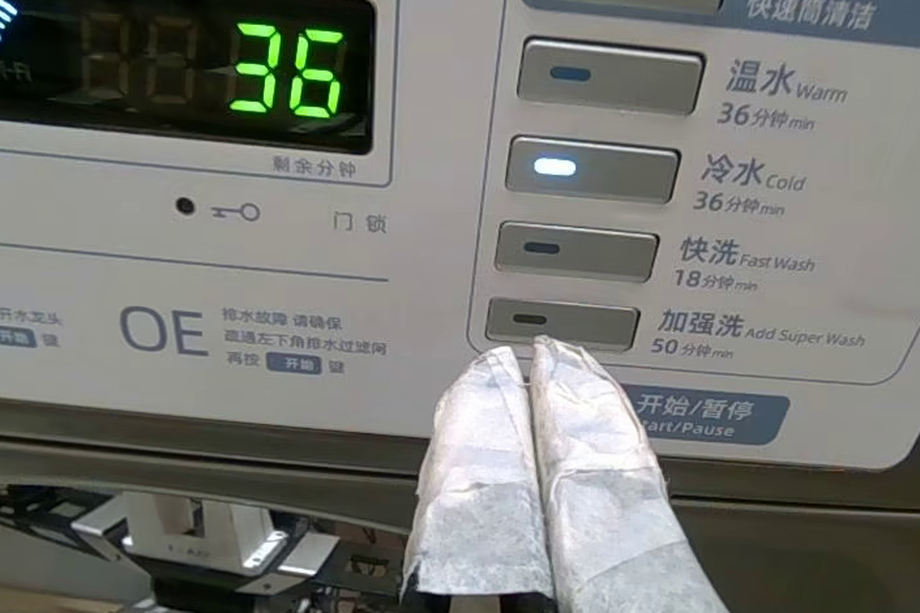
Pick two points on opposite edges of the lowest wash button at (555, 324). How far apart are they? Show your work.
True size ≈ 2.6 cm
Edges: (487, 319), (634, 331)
Size in the image = √((634 - 487)² + (331 - 319)²) = 147 px
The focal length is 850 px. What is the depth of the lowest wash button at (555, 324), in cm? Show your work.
Distance = focal length · true size / size in the image = 850 · 2.6 / 147 = 15.0 cm
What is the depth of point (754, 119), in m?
0.124
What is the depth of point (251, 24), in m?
0.124
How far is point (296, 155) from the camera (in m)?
0.130
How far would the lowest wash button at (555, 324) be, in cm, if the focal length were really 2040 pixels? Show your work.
Distance = focal length · true size / size in the image = 2040 · 2.6 / 147 = 36.1 cm
